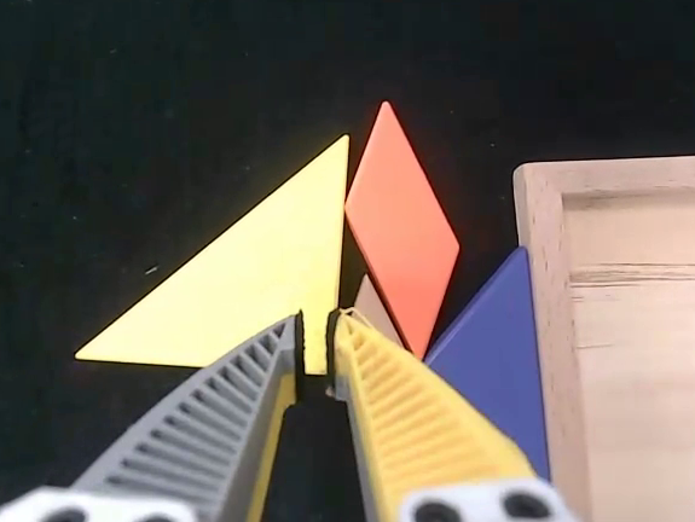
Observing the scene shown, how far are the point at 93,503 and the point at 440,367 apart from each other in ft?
0.32

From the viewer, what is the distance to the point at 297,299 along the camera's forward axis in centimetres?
15.3

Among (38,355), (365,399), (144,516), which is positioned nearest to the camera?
(144,516)

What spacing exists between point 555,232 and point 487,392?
48mm

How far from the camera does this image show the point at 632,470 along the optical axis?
15.5 cm

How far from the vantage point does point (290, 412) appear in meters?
0.15

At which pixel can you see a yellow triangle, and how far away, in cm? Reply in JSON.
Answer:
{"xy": [254, 278], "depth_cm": 15.3}

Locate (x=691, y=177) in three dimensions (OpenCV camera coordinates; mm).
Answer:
(101, -25, 164)

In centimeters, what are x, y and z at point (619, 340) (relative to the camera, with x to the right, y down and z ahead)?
(7.7, 2.2, 16.0)

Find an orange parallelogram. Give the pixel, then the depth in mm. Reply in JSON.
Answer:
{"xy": [401, 230], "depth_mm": 157}

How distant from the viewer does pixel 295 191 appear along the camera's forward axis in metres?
0.16

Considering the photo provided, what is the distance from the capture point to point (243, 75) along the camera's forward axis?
0.16 meters

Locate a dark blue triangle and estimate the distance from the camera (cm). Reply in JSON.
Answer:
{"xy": [496, 351], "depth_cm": 15.3}

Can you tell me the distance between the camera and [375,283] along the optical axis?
0.513 ft

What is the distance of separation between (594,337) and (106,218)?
143 mm

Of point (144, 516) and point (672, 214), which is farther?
point (672, 214)

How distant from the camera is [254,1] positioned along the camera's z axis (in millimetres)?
166

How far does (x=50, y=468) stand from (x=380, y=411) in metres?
0.10

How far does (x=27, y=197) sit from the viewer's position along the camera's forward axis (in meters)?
0.15

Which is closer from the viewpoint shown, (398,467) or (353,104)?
(398,467)
